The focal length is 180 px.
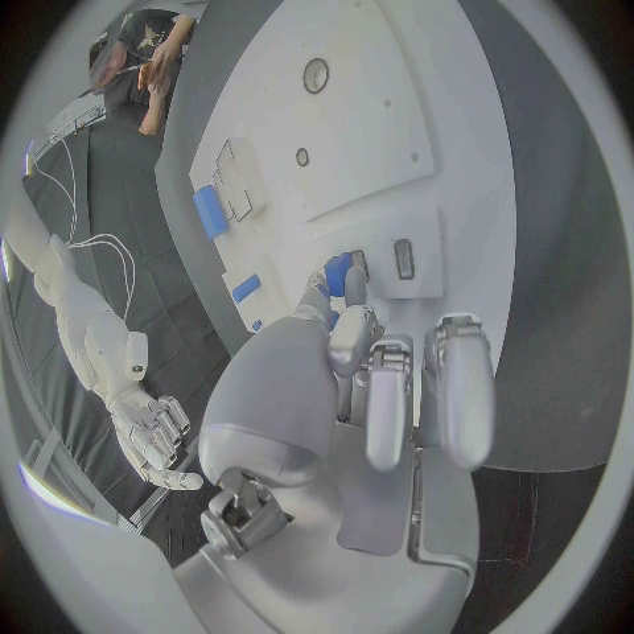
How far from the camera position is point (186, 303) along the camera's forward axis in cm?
87.5

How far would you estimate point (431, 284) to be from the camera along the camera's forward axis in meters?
0.110

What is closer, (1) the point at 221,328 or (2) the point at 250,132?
(2) the point at 250,132

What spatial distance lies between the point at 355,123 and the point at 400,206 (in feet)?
0.174

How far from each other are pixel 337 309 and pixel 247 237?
14.4cm

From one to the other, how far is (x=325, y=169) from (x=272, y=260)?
116 mm

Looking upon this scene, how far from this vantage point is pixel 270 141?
127 millimetres

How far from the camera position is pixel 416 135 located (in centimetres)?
7.1

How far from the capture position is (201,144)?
0.179 m

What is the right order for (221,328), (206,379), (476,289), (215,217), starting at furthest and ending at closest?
(206,379), (221,328), (215,217), (476,289)

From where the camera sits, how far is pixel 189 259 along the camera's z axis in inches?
17.04

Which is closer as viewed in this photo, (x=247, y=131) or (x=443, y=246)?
(x=443, y=246)

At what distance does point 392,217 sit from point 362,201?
0.025 metres

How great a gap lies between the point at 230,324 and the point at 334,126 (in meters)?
0.454

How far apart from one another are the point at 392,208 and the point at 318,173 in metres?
0.059

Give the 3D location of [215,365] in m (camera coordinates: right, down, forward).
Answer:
(-0.722, 0.253, 1.103)

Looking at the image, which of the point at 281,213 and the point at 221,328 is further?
the point at 221,328

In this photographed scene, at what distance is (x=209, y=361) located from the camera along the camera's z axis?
41.41 inches

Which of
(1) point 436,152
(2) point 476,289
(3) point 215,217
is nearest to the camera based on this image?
(1) point 436,152

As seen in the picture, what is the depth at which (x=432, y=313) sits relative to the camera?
0.126 metres

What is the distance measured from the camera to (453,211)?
0.085m

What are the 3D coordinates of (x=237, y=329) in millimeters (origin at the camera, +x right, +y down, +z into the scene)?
(-215, 20, 433)

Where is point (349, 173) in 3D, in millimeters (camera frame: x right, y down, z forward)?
(20, -80, 106)
